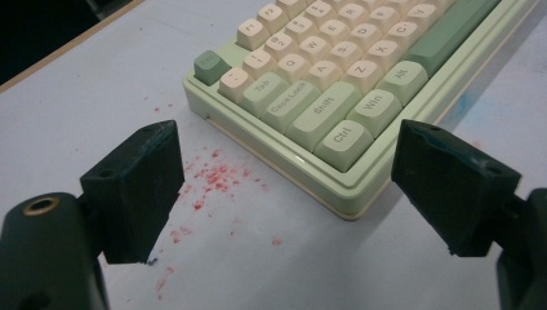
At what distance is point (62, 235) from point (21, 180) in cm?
22.6

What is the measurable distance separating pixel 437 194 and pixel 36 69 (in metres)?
0.516

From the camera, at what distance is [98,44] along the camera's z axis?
338mm

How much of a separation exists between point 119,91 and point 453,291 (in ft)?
0.937

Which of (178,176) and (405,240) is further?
(405,240)

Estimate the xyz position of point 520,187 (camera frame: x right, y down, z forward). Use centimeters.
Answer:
(10.6, 1.4, 11.9)

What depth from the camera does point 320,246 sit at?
0.421ft

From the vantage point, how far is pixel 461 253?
7.4 centimetres

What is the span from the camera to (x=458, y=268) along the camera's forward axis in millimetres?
109

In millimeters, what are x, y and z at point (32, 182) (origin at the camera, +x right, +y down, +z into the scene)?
(-186, 21, 214)

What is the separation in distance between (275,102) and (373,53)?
0.059 m

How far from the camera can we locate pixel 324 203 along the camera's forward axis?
13.5cm

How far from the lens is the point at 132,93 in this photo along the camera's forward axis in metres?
0.252

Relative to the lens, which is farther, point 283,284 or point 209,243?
point 209,243

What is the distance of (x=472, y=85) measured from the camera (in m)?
0.156

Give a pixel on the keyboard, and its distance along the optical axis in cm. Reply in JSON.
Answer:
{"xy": [323, 71], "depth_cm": 15.2}

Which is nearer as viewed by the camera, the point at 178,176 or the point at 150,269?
the point at 178,176

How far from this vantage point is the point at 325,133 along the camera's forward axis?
0.133 meters
